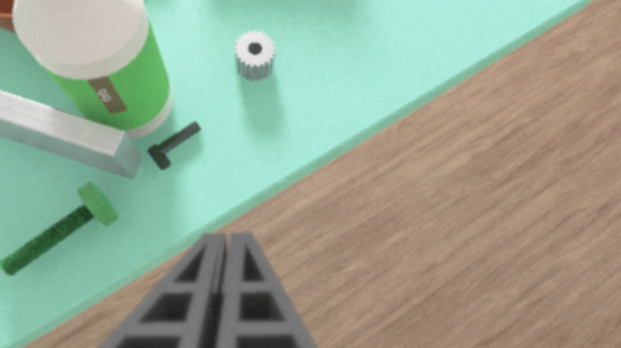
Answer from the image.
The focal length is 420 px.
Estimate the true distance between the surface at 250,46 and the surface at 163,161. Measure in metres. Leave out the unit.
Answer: 0.103
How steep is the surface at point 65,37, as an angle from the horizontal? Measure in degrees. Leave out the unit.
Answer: 55
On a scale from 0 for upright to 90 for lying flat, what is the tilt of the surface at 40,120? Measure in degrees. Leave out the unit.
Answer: 90
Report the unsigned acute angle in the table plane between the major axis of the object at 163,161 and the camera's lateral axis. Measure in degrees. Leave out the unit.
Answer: 39
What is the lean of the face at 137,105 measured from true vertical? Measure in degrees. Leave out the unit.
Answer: 0
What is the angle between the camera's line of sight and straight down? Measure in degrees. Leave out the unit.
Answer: 20
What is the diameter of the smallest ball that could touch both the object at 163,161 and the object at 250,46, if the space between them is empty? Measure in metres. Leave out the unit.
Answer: 0.049
